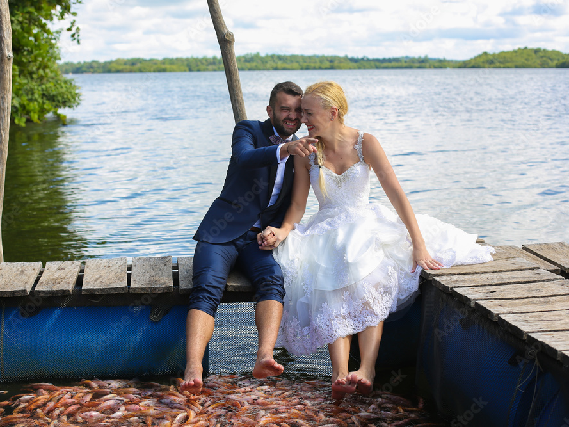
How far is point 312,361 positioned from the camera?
4377 mm

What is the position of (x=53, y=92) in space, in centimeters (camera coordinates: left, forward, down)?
(1096, 2712, -574)

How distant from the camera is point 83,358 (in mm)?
3790

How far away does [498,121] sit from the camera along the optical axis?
25.7 m

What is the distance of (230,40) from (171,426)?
3518 mm

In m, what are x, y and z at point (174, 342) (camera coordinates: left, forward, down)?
(0.74, 3.86, 0.87)

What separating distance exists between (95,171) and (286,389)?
1279cm

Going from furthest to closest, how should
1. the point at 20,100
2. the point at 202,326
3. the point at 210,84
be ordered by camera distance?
the point at 210,84 → the point at 20,100 → the point at 202,326

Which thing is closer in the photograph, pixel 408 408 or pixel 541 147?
pixel 408 408

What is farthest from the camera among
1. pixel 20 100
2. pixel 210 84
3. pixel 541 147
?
pixel 210 84

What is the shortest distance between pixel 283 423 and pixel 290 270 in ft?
3.05

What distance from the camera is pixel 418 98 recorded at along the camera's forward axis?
1672 inches

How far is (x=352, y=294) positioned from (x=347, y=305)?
0.07 m

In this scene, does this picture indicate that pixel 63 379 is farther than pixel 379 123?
No

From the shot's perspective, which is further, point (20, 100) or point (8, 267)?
point (20, 100)

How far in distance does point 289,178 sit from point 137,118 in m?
29.2

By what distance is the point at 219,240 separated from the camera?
149 inches

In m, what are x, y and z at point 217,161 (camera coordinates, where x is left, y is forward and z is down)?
(2.01, 17.02, -1.55)

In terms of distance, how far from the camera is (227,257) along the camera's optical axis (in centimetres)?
373

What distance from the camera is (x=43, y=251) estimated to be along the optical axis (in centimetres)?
828

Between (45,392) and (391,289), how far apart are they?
7.42 ft

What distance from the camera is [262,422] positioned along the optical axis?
3232 millimetres

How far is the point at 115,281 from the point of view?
12.0ft
